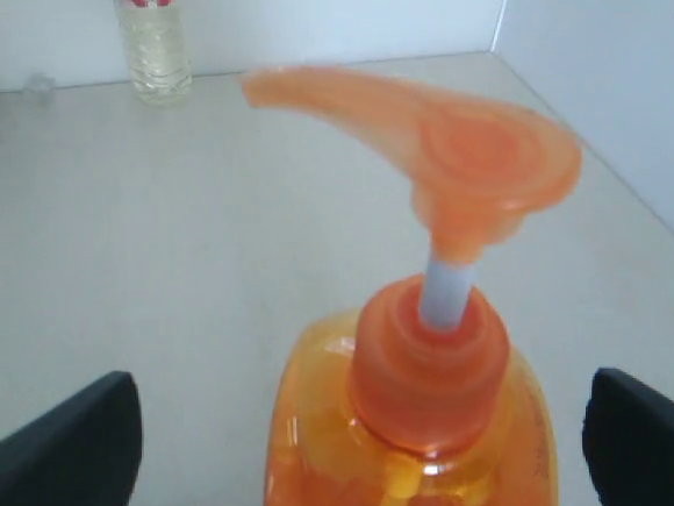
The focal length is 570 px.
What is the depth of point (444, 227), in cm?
9.4
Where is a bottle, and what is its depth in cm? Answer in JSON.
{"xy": [151, 23], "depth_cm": 55.4}
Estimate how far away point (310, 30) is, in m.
0.676
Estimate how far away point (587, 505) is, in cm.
35.3
